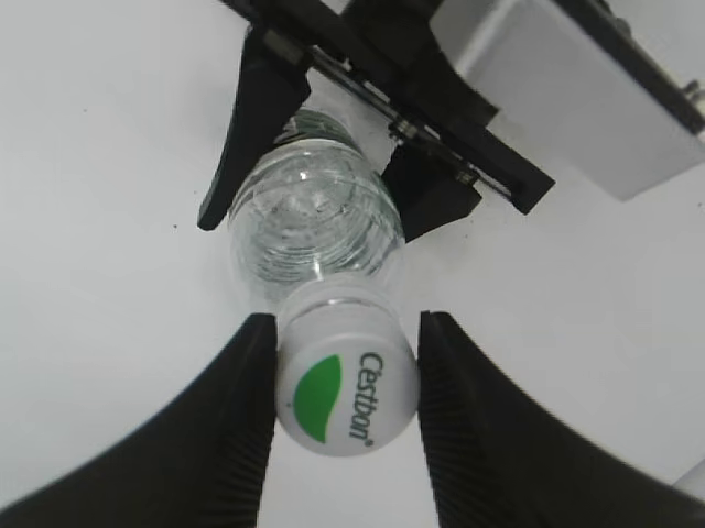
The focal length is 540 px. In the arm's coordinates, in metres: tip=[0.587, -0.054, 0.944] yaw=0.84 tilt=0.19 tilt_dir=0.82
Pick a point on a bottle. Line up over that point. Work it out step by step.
Bottle: at (314, 220)
Going straight down, the gripper lands at: (350, 357)
Gap right in the picture: about 0.002 m
Gap up in the picture: about 0.007 m
Picture right, in the arm's axes = (cos(yaw), sin(yaw)) = (cos(0.84), sin(0.84)) = (0.667, 0.745)
Picture up, in the arm's axes = (-sin(yaw), cos(yaw)) = (-0.745, 0.667)
Move = gap right * picture right + gap up * picture up = 0.002 * (0.667, 0.745) + 0.007 * (-0.745, 0.667) = (-0.004, 0.006) m
New position = tip + move = (0.587, -0.054) + (-0.004, 0.006) = (0.583, -0.048) m
Distance to move = sqrt((-0.004)^2 + 0.006^2) = 0.007 m
Lined up to begin with (within 0.02 m)? 0.007 < 0.02, so yes
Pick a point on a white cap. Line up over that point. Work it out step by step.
White cap: at (345, 393)
Going straight down, the gripper lands at: (350, 357)
Gap right in the picture: about -0.003 m
Gap up in the picture: about -0.004 m
Picture right, in the arm's axes = (cos(yaw), sin(yaw)) = (cos(0.84), sin(0.84)) = (0.667, 0.745)
Picture up, in the arm's axes = (-sin(yaw), cos(yaw)) = (-0.745, 0.667)
Move = gap right * picture right + gap up * picture up = -0.003 * (0.667, 0.745) + (-0.004) * (-0.745, 0.667) = (0.001, -0.005) m
New position = tip + move = (0.587, -0.054) + (0.001, -0.005) = (0.588, -0.059) m
Distance to move = sqrt(0.001^2 + (-0.005)^2) = 0.005 m
Lined up to begin with (within 0.02 m)? 0.005 < 0.02, so yes
